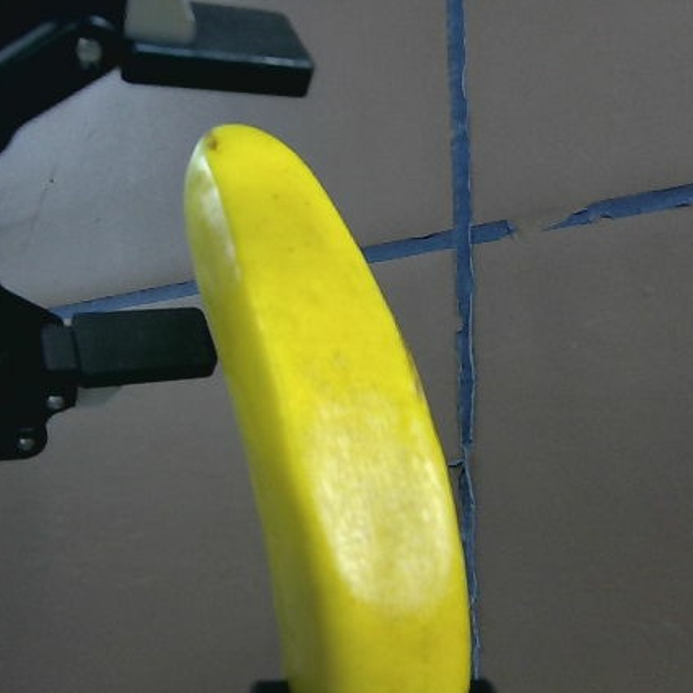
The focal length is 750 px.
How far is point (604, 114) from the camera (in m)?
0.35
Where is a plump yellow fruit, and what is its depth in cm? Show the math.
Location: (350, 477)
Opposite edges: (245, 440), (424, 400)
Apparent size = √((424 - 245)² + (440 - 400)²) = 183 px
Real size ≈ 3.1 cm
Depth = focal length · real size / apparent size = 750 · 3.1 / 183 = 12.7 cm
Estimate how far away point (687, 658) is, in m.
0.27
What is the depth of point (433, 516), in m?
0.12
